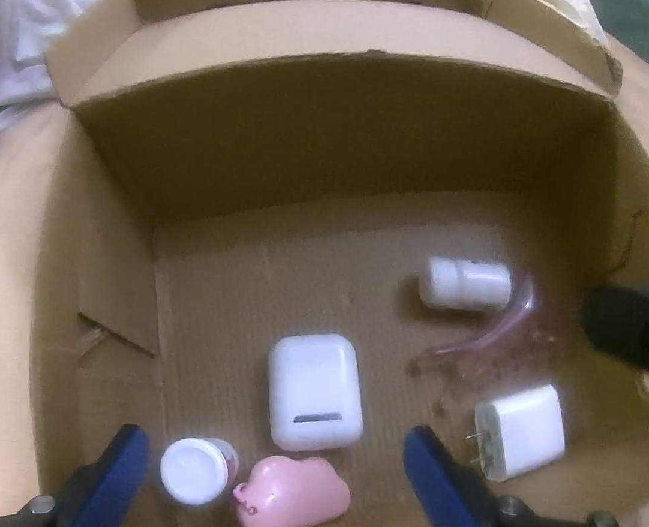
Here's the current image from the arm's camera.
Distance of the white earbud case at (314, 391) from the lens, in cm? The depth is 15.7 cm.
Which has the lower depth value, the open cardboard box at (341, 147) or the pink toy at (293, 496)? The pink toy is closer.
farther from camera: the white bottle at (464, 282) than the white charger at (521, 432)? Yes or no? yes
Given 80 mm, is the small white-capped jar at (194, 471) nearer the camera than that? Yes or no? no
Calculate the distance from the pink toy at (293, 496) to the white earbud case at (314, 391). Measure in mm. It comes to 48 mm.
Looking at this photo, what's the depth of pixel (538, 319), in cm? Around 20.0 cm.
